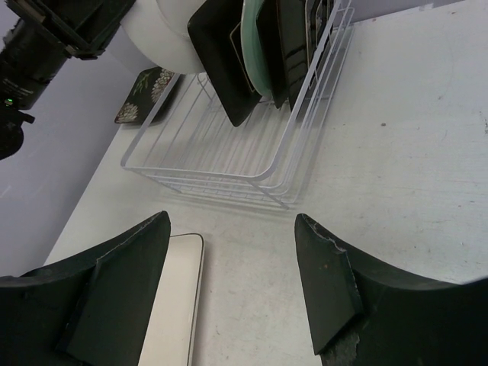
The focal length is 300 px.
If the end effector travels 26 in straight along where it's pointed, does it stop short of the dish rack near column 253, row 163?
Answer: No
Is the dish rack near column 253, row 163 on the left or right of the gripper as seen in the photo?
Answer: Right, no doubt.
